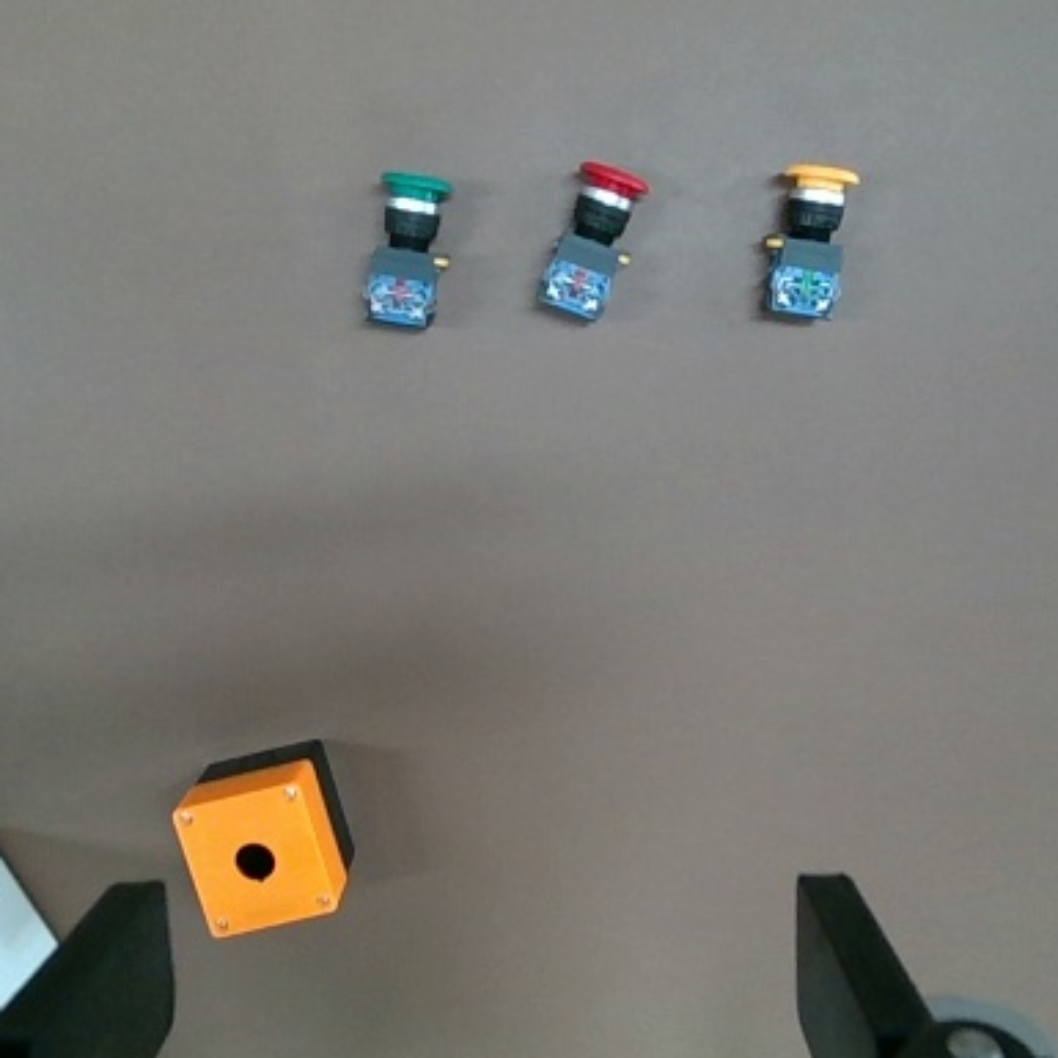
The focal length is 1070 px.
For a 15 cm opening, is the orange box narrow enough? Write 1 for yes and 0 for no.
1
